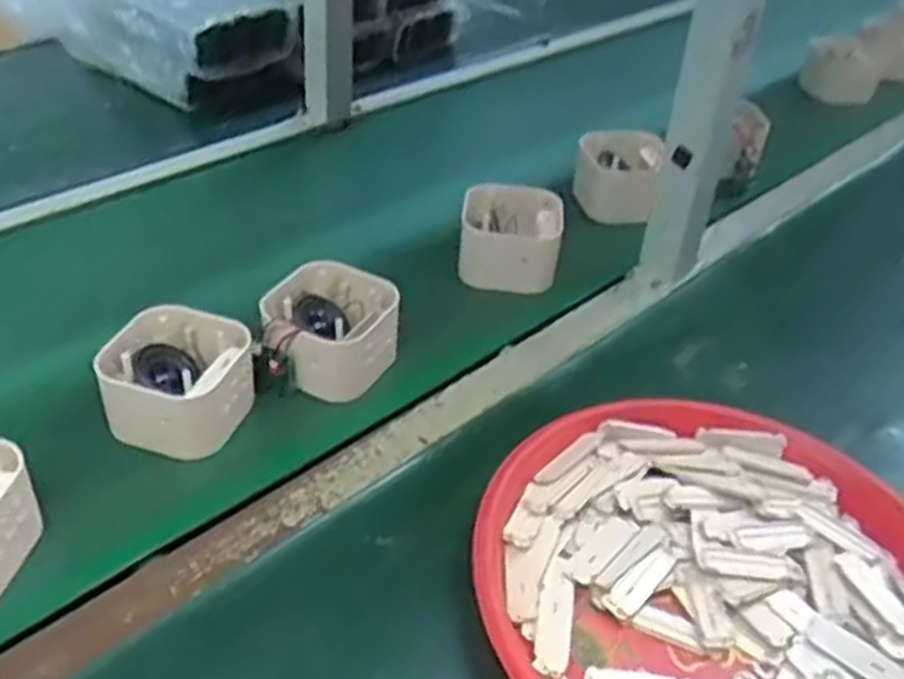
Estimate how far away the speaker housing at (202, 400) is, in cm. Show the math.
Opposite edges: (97, 382), (254, 382)
Physical size ≈ 11.1 cm
Size in the image = 254 - 97 = 157 px
Focal length ≈ 880 px
Depth = focal length * physical size / size in the image = 880 * 11.1 / 157 = 62.2 cm
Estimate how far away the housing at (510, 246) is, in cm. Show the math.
Opposite edges: (512, 184), (512, 293)
Physical size ≈ 9.8 cm
Size in the image = 293 - 184 = 109 px
Depth = focal length * physical size / size in the image = 880 * 9.8 / 109 = 79.1 cm
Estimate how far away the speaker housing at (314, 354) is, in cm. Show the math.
Opposite edges: (329, 260), (329, 402)
Physical size ≈ 10.9 cm
Size in the image = 402 - 260 = 142 px
Depth = focal length * physical size / size in the image = 880 * 10.9 / 142 = 67.5 cm
